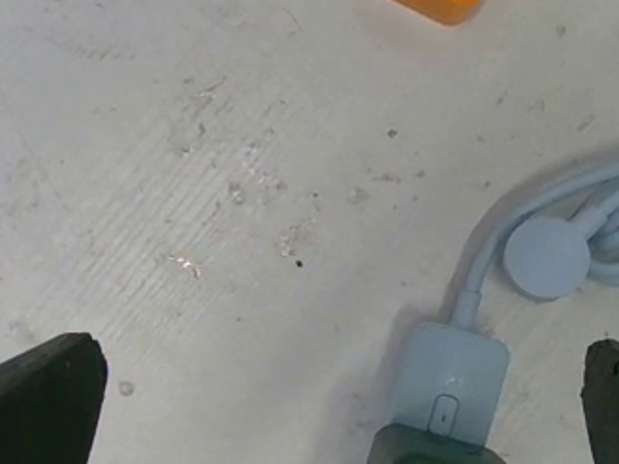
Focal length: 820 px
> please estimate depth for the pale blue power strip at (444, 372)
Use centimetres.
34.7
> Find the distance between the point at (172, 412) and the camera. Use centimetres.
37.0
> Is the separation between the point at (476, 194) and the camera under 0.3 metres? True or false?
False
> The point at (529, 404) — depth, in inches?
14.8
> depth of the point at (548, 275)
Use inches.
13.4
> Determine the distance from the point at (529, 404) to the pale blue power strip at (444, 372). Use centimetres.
5.7
